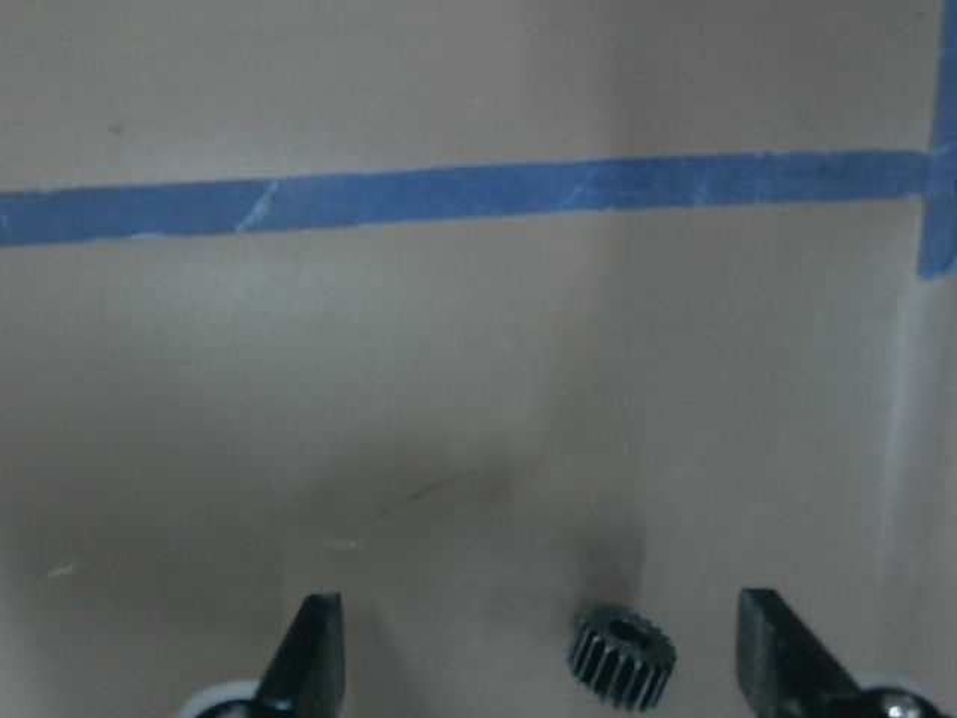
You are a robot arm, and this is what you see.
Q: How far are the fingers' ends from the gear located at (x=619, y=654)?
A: 2.1 cm.
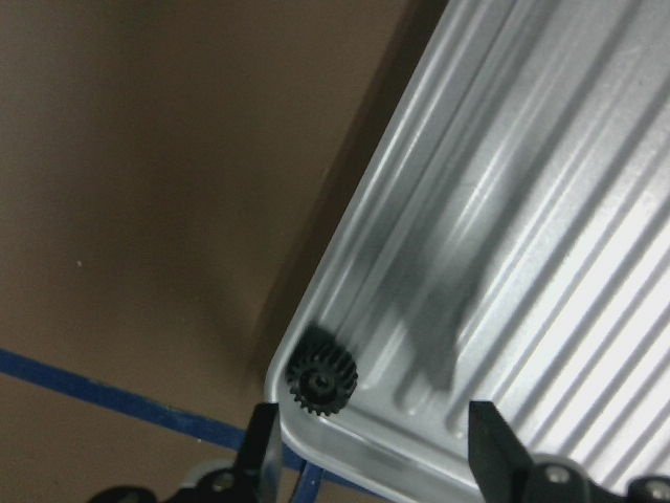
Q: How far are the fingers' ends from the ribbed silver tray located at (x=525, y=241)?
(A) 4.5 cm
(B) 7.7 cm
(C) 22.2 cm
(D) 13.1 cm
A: B
